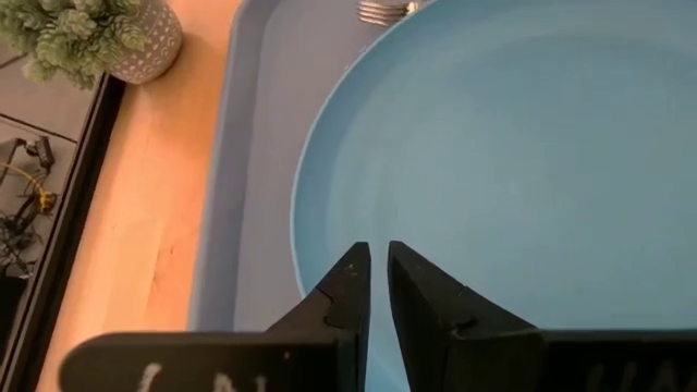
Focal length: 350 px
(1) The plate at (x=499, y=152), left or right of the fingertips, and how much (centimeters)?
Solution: 7.0 cm to the right
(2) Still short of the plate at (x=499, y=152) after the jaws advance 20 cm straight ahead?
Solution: No
